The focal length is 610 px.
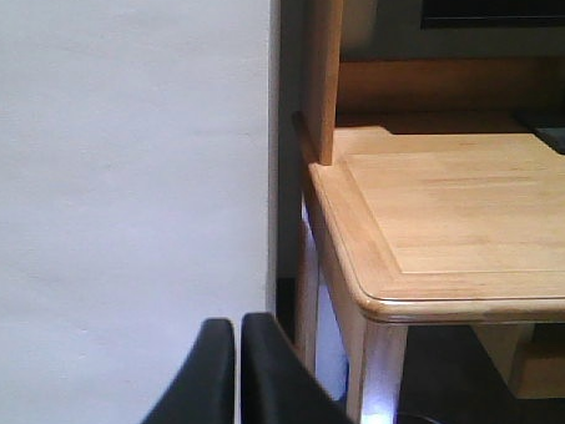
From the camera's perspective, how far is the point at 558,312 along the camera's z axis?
1.722 ft

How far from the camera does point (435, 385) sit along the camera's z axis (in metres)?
1.464

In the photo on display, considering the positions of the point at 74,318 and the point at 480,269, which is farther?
the point at 74,318

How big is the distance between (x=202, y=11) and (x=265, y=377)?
643 mm

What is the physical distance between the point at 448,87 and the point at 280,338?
927mm

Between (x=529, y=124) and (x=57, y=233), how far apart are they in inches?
26.37

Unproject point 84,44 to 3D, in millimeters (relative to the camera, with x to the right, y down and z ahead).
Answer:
(-224, -190, 684)

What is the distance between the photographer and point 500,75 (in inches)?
38.21

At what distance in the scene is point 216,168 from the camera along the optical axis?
76.4 centimetres

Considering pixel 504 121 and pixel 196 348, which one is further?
pixel 504 121

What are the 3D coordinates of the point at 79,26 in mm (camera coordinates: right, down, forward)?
(-227, -207, 675)

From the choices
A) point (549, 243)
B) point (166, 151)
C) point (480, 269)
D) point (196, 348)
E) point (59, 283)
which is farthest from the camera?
point (59, 283)

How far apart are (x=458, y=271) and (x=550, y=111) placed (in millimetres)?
504

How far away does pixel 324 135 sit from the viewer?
76.3 centimetres

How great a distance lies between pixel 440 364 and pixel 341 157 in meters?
0.853

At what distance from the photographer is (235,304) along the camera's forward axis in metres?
0.857

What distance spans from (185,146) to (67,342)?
0.342m

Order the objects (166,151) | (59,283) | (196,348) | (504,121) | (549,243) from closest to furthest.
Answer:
(196,348), (549,243), (166,151), (59,283), (504,121)

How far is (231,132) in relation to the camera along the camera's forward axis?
745 millimetres

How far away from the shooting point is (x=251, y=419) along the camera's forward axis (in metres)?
0.104

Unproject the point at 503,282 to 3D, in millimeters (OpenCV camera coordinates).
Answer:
(187, 60, 545)

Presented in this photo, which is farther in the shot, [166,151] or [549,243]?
[166,151]

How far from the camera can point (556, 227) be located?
2.090 feet
